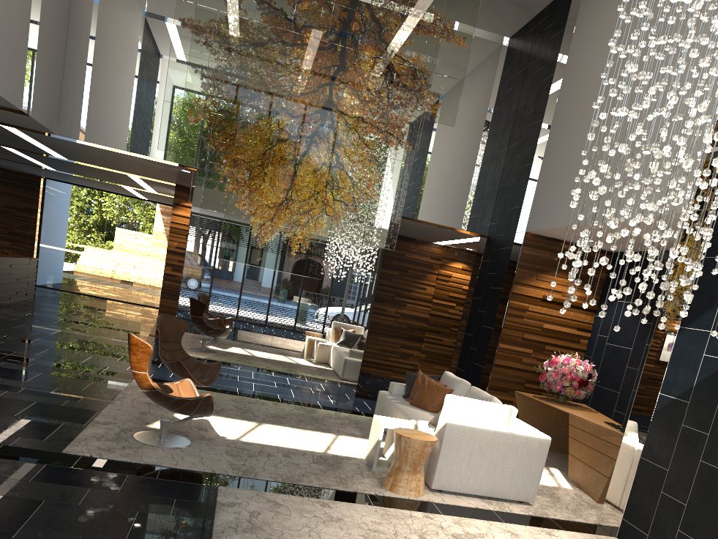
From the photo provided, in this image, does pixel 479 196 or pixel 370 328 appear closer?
pixel 479 196

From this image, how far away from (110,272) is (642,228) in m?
14.7

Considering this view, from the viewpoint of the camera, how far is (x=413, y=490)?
516 centimetres

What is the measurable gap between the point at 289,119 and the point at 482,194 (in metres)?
3.16

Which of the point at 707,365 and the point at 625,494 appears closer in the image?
the point at 707,365

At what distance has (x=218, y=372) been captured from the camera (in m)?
7.11

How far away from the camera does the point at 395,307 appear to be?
502 inches

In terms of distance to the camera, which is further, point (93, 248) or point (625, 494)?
point (93, 248)

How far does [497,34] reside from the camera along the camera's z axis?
32.7ft

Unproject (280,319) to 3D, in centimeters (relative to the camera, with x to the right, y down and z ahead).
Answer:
(-116, 74, 944)

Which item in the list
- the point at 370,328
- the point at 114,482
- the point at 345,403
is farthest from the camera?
the point at 370,328

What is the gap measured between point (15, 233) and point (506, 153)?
516 inches

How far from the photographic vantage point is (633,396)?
7478mm

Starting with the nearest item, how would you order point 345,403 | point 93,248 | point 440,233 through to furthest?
1. point 345,403
2. point 440,233
3. point 93,248

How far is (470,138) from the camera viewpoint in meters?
9.92

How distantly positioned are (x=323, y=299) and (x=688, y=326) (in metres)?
5.50

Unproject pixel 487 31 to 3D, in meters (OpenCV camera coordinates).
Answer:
(1.83, -3.26, 9.94)

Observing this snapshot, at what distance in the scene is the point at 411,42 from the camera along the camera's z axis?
8.81m

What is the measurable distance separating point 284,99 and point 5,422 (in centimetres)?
516

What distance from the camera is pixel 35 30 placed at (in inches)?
308

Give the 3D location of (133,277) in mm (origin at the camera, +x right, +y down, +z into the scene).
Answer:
(-6208, 255, 17823)

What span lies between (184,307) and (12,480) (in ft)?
17.5

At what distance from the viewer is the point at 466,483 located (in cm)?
543
